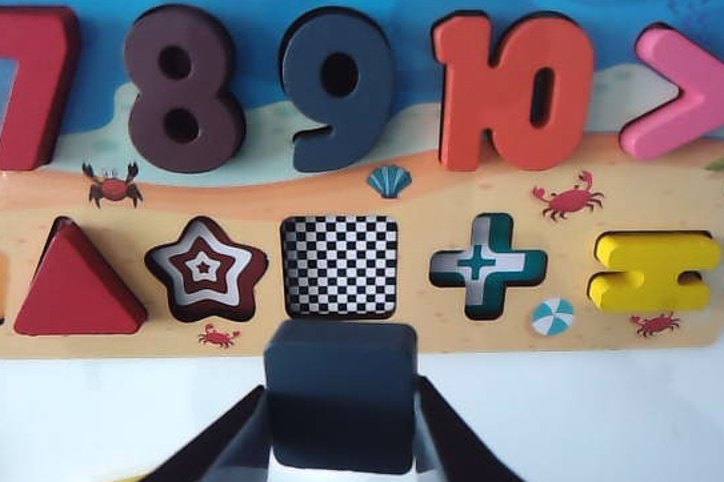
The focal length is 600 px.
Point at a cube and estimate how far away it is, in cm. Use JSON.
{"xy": [340, 394], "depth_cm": 12.9}
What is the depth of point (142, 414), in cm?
19.8
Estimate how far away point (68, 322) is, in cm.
17.8
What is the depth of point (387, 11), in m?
0.151
